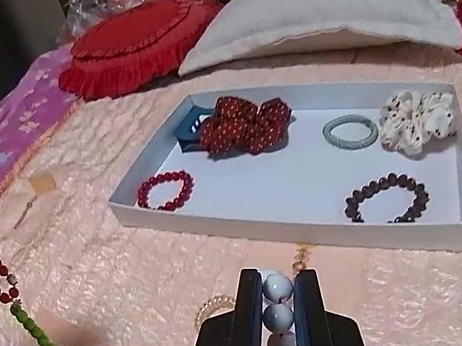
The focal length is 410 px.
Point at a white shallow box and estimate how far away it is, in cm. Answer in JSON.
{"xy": [288, 197], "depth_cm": 38.2}
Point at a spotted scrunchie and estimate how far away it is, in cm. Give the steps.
Location: (247, 128)
Endpoints: (200, 126), (287, 126)
Size in pixels = 287 - 200 = 87 px
Physical size ≈ 9.4 cm
Distance = focal length × physical size / size in pixels = 410 × 9.4 / 87 = 44.3 cm
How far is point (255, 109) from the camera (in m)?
0.47
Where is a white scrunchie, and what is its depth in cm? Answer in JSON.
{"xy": [414, 118], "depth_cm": 37.4}
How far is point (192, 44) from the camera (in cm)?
65.5
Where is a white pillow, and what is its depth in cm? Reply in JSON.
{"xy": [336, 1], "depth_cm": 51.8}
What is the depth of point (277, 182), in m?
0.40
